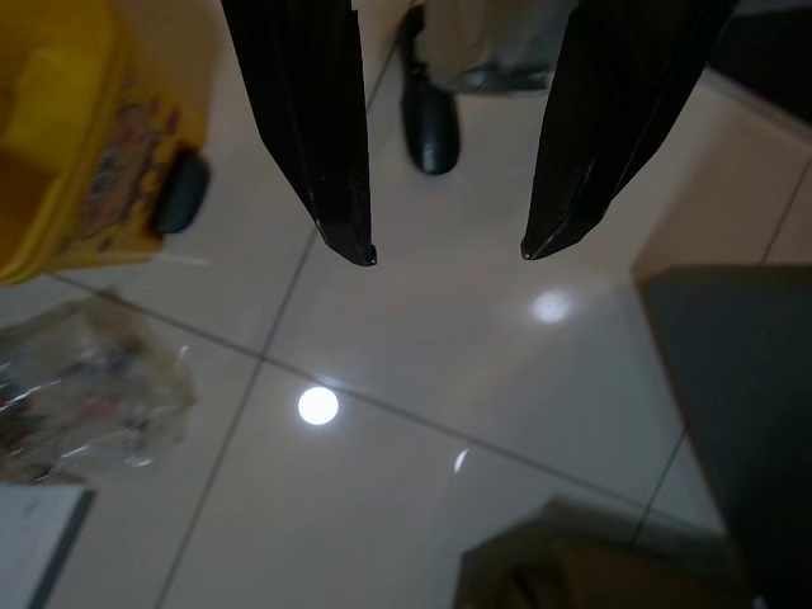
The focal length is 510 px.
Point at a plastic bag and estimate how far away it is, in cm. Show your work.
Location: (89, 382)
Opposite edges: (98, 298), (98, 473)
Size in pixels = 473 - 298 = 175 px
Physical size ~ 20.9 cm
Depth = focal length * physical size / size in pixels = 510 * 20.9 / 175 = 60.9 cm
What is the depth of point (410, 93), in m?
0.574
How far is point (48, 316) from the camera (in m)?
0.564
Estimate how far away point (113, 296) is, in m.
0.589
